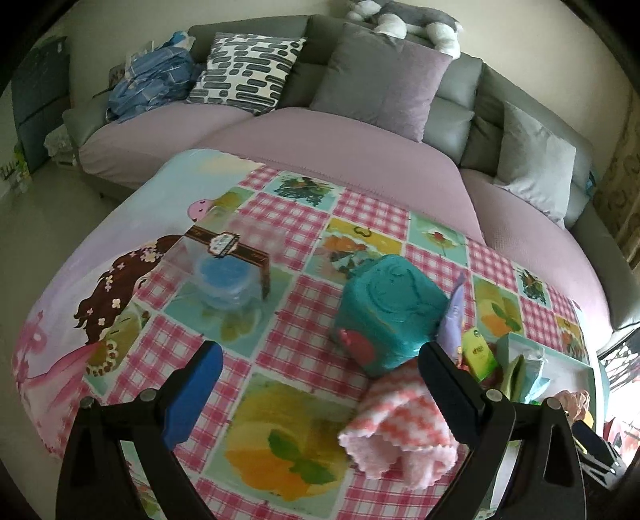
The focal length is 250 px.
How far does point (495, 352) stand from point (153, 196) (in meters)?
0.581

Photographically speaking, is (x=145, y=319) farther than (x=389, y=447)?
Yes

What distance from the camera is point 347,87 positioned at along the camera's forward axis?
64.7cm

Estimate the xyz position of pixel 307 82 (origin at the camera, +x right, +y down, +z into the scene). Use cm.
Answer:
(-4.7, -77.3, 76.3)

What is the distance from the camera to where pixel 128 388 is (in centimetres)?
17.0

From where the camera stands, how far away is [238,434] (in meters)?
0.174

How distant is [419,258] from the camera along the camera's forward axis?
1.122ft

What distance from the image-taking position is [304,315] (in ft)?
0.857

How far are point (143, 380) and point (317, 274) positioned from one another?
23.2cm

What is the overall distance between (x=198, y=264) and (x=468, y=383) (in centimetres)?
21.8

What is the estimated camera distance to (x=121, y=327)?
20.5 centimetres

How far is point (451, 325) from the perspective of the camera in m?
0.147

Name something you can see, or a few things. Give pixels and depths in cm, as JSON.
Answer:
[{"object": "pink checked cloth", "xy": [400, 436], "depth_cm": 16.6}]

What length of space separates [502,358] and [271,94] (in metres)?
1.029

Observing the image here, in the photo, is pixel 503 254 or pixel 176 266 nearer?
pixel 176 266

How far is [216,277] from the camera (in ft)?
0.677

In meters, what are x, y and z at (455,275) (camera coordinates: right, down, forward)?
(0.209, 0.000, 0.335)

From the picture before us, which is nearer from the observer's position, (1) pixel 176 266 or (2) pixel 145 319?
(1) pixel 176 266
